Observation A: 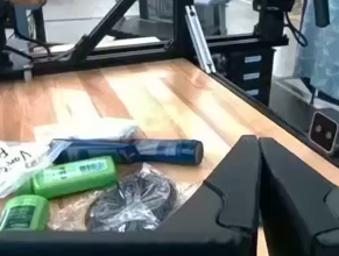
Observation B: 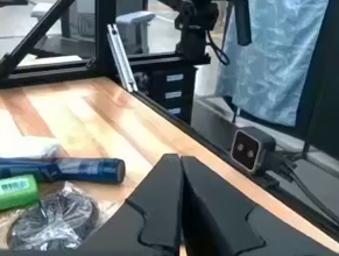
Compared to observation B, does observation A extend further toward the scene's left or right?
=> Left
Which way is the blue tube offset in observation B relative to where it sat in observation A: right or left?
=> Left
